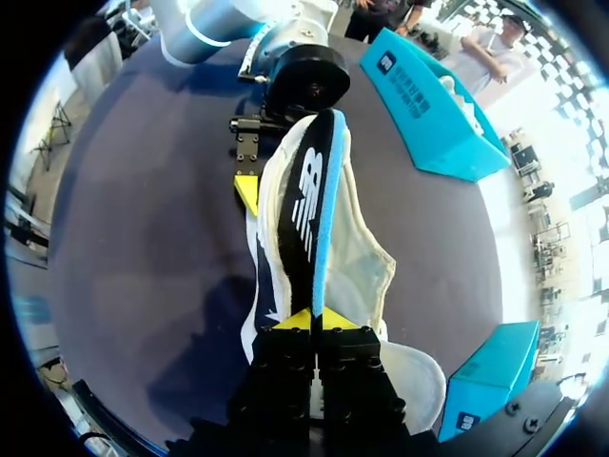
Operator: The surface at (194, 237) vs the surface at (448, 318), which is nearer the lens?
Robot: surface at (194, 237)
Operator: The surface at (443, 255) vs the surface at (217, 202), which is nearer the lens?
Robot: surface at (217, 202)
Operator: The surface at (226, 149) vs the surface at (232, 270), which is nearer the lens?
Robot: surface at (232, 270)
